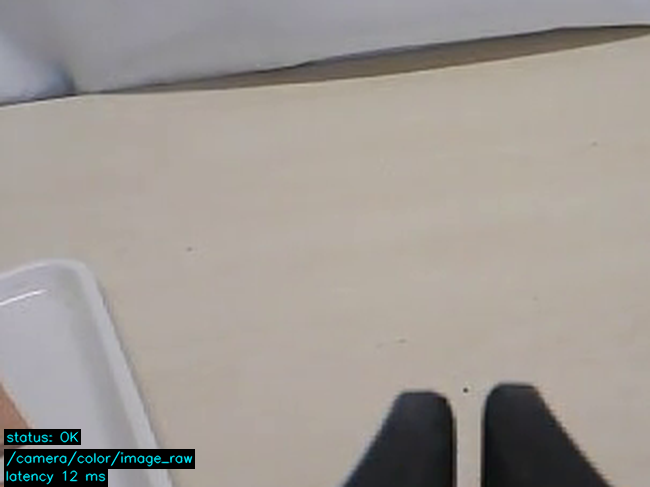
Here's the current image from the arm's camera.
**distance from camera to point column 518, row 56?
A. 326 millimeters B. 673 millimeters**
B.

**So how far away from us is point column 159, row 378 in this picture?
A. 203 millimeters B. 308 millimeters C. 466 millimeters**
C.

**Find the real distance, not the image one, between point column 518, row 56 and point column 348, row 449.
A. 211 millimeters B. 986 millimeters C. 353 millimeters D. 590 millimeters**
C.

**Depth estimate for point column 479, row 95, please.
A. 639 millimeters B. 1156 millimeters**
A.

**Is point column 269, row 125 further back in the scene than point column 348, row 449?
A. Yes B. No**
A.

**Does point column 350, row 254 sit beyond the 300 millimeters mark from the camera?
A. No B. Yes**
B.

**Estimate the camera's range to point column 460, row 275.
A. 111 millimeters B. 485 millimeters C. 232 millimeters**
B.

